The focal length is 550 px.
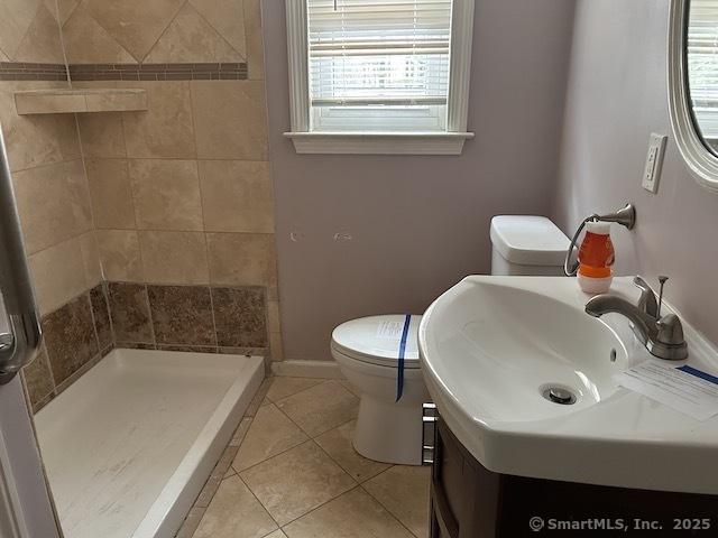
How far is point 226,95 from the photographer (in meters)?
2.13

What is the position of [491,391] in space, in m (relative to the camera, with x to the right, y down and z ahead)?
(0.25, 0.23, 1.05)

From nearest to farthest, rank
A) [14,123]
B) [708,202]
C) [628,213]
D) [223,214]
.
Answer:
[708,202] < [628,213] < [14,123] < [223,214]

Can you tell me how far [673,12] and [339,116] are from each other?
4.17 feet

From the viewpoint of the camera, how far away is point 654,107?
46.8 inches

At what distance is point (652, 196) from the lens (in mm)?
1188

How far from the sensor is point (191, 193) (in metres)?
2.28

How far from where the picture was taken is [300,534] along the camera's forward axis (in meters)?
1.63

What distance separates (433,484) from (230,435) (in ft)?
3.64

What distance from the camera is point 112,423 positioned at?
7.13ft

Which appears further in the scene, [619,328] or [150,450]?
[150,450]

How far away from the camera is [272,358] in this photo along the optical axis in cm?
248

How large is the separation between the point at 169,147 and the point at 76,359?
97 cm

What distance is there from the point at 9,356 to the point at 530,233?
146 cm

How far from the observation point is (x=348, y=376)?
1887 mm

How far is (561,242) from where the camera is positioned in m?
1.65

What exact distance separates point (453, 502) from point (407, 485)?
0.84m

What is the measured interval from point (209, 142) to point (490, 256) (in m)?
1.21

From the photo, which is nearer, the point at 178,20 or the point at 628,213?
the point at 628,213

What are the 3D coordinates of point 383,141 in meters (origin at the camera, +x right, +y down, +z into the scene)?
(0.09, -0.48, 2.08)

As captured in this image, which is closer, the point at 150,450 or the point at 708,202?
the point at 708,202

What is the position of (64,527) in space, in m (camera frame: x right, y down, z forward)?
(-0.90, 0.79, 1.67)

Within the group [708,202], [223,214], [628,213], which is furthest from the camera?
[223,214]
